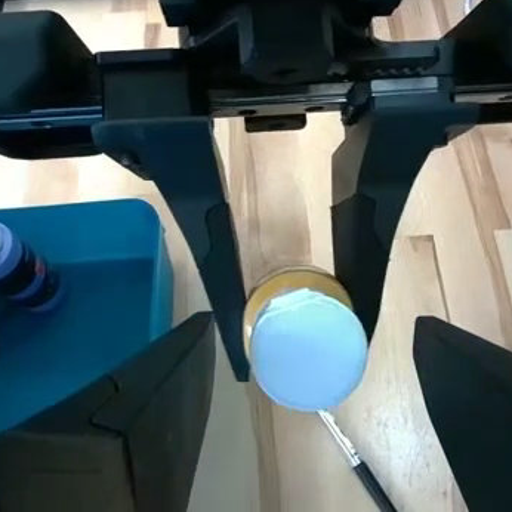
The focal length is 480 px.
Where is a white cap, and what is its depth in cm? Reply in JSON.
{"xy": [308, 336], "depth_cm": 10.7}
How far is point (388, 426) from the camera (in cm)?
29.3
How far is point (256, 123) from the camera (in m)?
0.164
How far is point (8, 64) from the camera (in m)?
0.111
